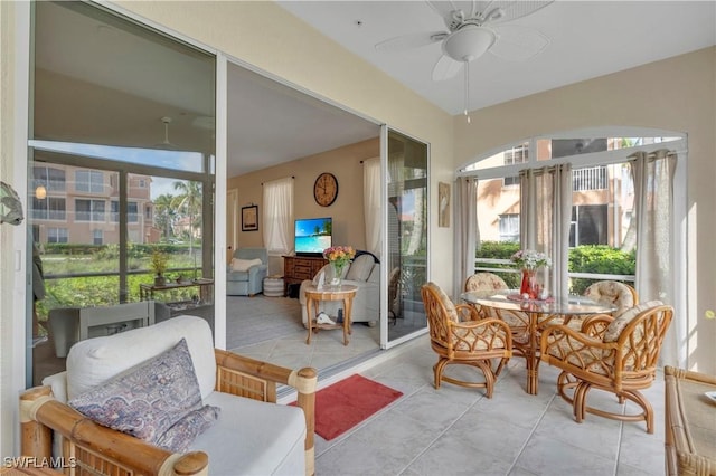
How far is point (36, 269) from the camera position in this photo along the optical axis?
1.50 meters

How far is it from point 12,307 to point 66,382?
43 centimetres

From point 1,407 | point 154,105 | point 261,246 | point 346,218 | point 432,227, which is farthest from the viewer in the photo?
point 261,246

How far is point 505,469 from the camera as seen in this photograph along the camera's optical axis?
1.81 metres

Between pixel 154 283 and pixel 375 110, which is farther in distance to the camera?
pixel 375 110

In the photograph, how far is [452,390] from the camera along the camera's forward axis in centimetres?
278

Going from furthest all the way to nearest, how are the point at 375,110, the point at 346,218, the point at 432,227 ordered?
the point at 346,218
the point at 432,227
the point at 375,110

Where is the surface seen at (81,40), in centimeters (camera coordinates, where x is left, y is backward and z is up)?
(141, -163, 100)

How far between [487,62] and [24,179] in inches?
148

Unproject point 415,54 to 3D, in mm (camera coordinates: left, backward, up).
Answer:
(-575, -3195, 1837)

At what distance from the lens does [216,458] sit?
3.93 ft

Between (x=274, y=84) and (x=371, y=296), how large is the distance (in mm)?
3045

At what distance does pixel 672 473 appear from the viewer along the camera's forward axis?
120cm

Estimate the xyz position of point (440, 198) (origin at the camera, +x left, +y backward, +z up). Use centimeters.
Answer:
(-116, -454, 56)

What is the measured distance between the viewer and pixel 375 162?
558 cm

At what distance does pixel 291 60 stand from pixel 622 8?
2656 millimetres

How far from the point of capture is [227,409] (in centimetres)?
154

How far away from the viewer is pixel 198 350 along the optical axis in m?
1.65

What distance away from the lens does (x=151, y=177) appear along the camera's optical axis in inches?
74.5

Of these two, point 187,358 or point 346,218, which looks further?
point 346,218

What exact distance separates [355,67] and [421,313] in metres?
3.07

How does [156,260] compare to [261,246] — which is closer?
[156,260]

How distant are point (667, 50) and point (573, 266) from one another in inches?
92.7
